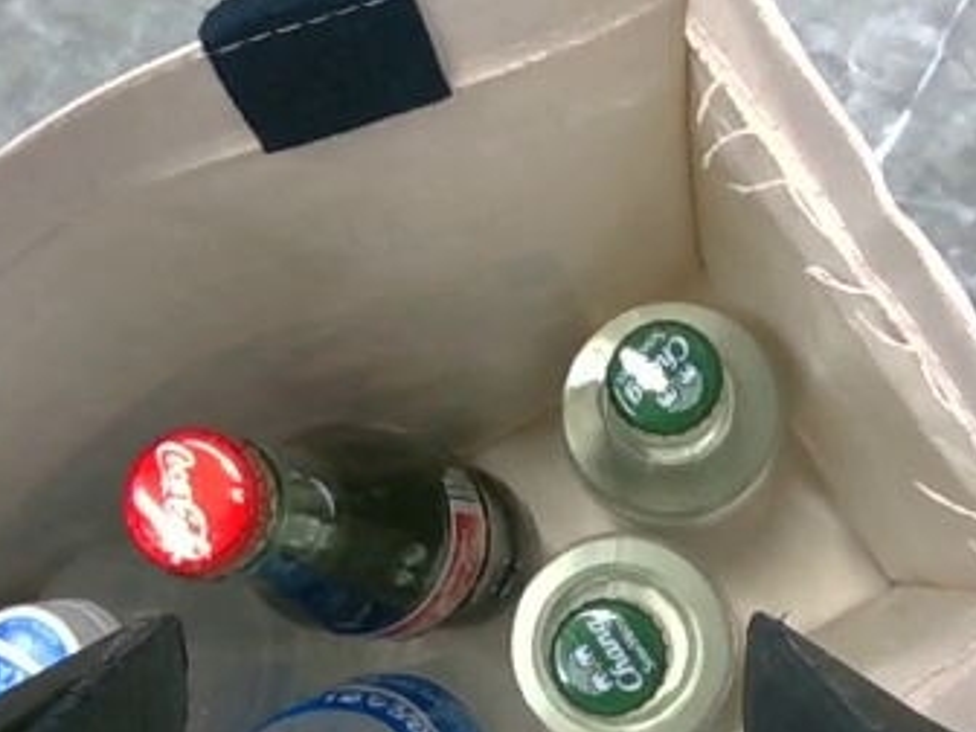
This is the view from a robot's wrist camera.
**Question:** Picture a shutter sliding down over the image from the top. Which gets covered first: the dark red-labelled bottle at x=364, y=533 or the green-capped bottle at x=672, y=396?
**Answer:** the green-capped bottle

**Question:** With the camera turned upside down around its lens axis, which side of the green-capped bottle at x=672, y=396 would the dark red-labelled bottle at x=364, y=533 be on, right or left?
**Answer:** right

